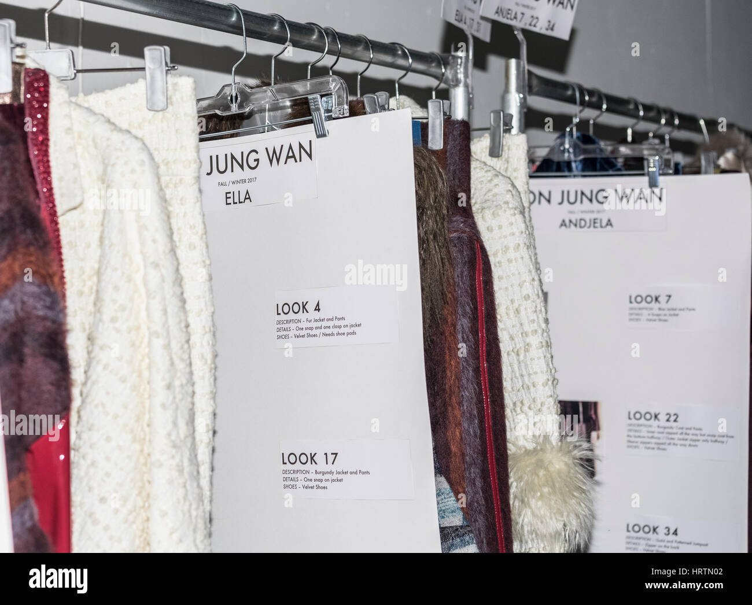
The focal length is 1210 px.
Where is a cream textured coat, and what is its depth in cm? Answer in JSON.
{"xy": [125, 344], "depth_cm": 112.8}
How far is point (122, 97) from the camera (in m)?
1.236
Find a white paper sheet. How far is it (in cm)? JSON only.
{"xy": [331, 371], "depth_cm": 133.5}
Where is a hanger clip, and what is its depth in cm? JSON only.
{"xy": [157, 76], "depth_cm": 121.2}
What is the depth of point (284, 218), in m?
1.359
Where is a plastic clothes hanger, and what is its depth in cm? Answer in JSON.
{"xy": [277, 99], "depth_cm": 137.1}
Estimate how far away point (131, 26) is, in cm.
164.4
